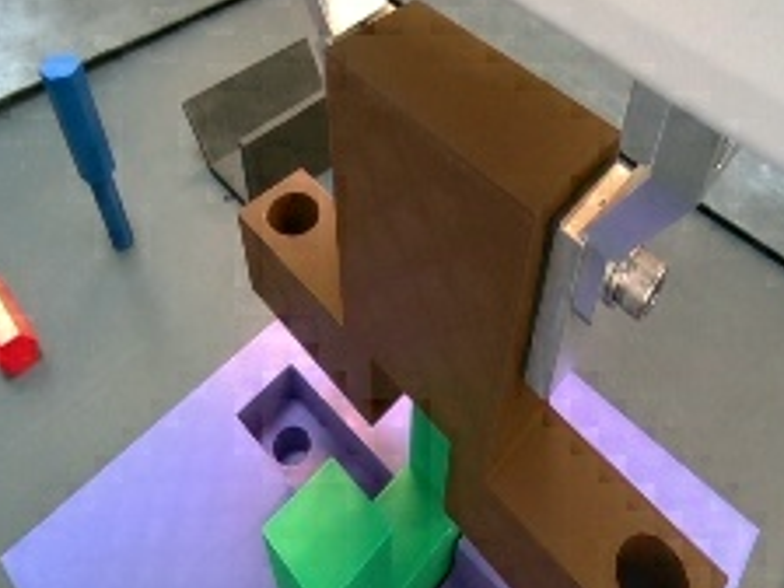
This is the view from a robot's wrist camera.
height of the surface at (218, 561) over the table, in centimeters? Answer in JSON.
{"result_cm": 5.4}

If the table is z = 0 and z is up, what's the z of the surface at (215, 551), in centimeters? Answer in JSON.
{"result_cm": 5.4}

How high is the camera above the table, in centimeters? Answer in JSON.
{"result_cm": 26.7}

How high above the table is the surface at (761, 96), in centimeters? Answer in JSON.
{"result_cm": 23.7}

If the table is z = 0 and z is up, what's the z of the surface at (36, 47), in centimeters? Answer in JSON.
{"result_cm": 2.3}

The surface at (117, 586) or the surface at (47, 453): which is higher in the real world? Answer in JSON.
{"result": "surface at (117, 586)"}

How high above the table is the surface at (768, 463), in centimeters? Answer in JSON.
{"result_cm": 0.0}

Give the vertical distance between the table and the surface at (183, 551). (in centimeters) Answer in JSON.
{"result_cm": 5.4}

